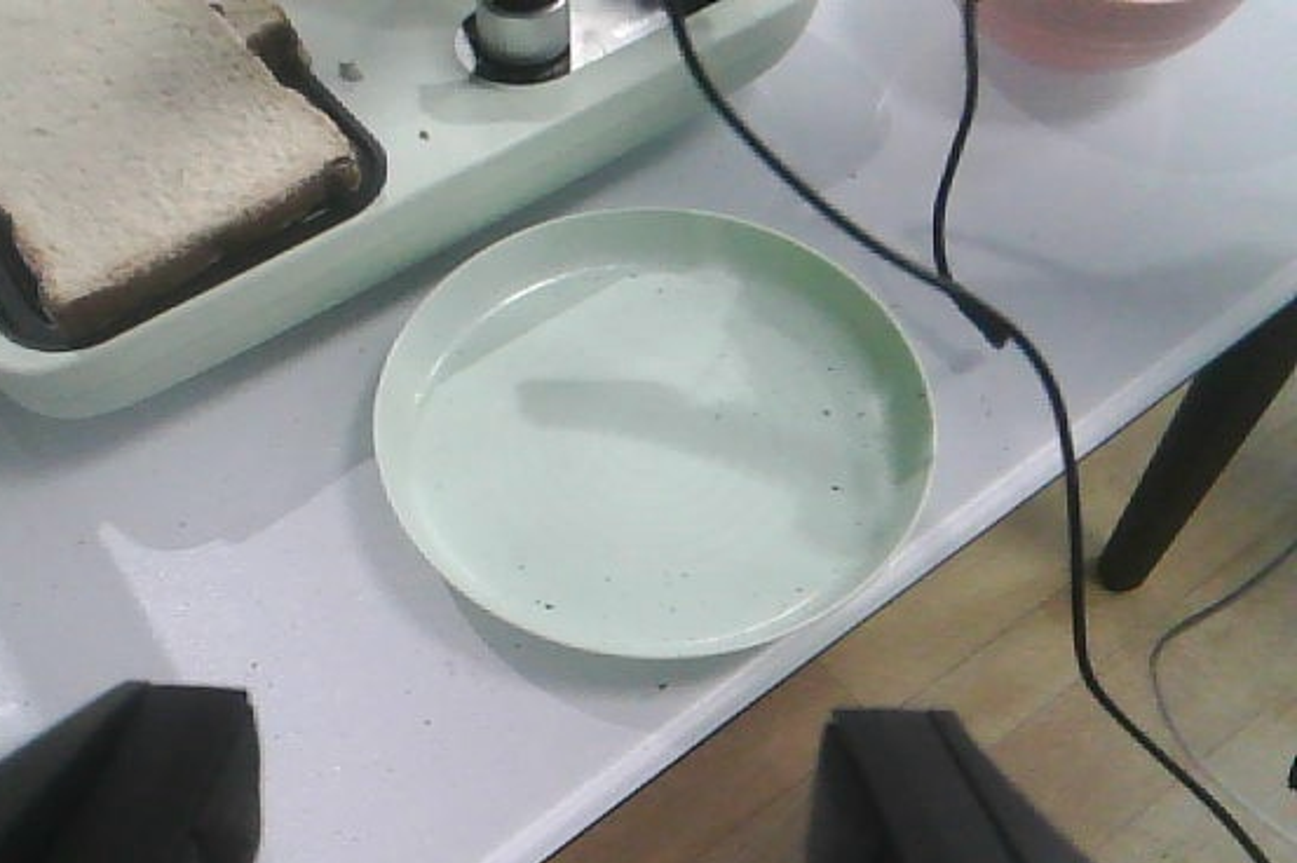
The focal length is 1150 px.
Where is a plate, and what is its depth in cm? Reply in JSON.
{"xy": [653, 420], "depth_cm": 39.9}
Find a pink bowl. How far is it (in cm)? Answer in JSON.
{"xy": [1065, 36], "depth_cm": 45.2}
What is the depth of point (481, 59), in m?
0.416
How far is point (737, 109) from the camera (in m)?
0.491
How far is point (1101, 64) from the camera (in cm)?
46.2
